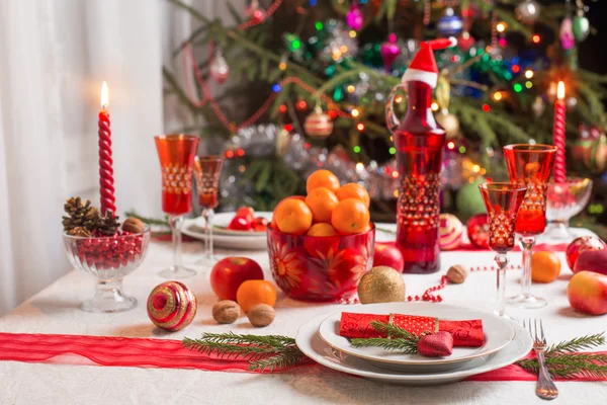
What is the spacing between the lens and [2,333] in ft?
3.23

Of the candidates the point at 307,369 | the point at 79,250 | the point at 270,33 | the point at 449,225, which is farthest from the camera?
the point at 270,33

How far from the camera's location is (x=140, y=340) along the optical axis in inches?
37.8

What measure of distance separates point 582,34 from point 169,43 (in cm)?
157

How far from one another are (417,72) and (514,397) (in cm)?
69

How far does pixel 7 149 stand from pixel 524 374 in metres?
1.23

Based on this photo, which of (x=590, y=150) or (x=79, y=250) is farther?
(x=590, y=150)

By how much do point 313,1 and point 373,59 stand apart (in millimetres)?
344

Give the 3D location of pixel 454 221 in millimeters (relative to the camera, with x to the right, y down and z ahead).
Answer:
(316, 39, 1508)

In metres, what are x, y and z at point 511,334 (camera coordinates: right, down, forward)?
(0.25, 0.16, 0.87)

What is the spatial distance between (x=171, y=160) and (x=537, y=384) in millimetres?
740

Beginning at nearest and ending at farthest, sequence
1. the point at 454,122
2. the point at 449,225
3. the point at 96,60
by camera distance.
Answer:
the point at 449,225, the point at 96,60, the point at 454,122

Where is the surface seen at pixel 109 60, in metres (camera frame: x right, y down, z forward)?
(-0.58, -0.43, 2.16)

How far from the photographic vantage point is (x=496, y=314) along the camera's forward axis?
1002 millimetres

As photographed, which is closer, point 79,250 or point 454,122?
point 79,250

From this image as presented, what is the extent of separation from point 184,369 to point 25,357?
204 millimetres

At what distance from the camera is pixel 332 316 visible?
939mm

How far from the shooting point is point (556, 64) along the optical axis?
284cm

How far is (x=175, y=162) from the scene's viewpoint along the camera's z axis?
1281 mm

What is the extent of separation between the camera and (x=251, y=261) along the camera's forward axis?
118 centimetres

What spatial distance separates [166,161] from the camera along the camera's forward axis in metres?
1.29

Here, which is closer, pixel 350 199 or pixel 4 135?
pixel 350 199

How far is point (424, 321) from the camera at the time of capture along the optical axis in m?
0.90
